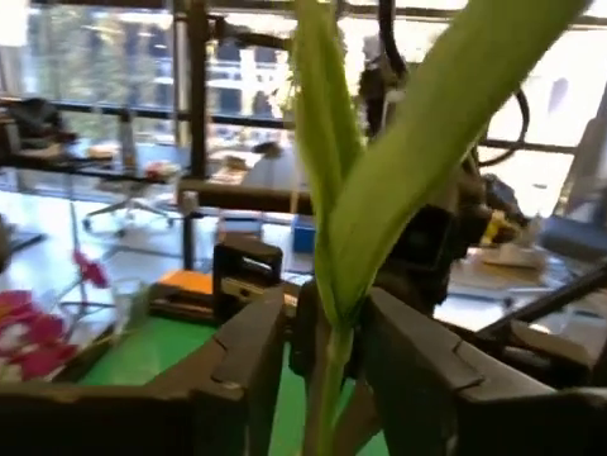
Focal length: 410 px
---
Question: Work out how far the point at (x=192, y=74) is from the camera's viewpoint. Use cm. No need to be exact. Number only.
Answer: 96

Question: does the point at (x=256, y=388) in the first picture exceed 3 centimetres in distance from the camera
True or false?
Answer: true

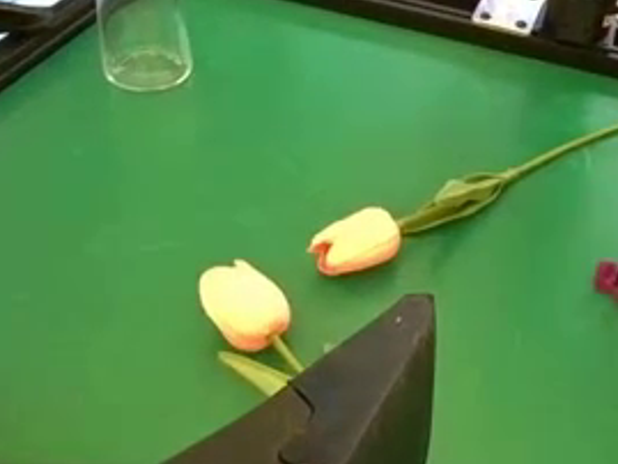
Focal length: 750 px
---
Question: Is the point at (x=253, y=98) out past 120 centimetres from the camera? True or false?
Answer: false

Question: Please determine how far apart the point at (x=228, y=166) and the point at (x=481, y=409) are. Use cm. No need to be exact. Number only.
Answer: 22

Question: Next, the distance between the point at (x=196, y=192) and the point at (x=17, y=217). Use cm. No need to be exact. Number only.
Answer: 10

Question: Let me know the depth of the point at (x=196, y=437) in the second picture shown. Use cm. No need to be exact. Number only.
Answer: 35

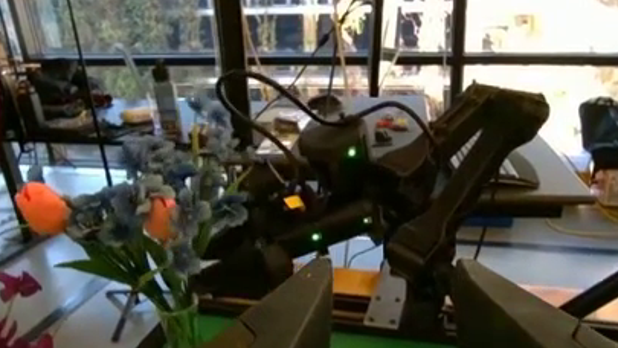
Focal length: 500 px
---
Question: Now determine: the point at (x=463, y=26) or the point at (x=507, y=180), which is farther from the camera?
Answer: point at (x=463, y=26)

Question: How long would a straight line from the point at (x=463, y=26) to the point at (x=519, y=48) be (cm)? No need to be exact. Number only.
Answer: 39

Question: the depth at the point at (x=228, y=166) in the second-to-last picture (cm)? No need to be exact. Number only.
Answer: 48

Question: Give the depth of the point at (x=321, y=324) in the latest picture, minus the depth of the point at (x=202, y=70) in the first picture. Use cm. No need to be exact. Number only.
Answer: -88

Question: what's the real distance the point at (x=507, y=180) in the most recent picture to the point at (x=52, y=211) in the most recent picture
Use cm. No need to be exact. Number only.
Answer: 84

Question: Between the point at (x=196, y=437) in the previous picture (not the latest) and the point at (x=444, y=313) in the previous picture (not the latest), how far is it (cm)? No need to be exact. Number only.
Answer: 14

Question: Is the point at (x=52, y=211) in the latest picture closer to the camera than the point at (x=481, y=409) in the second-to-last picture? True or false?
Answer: false

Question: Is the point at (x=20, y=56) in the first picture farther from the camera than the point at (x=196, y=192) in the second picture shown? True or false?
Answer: true

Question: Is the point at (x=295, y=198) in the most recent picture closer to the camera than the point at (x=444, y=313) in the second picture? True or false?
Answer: false

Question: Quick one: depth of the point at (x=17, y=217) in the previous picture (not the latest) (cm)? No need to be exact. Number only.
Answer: 45

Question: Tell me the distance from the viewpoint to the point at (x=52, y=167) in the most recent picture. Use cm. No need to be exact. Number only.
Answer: 404

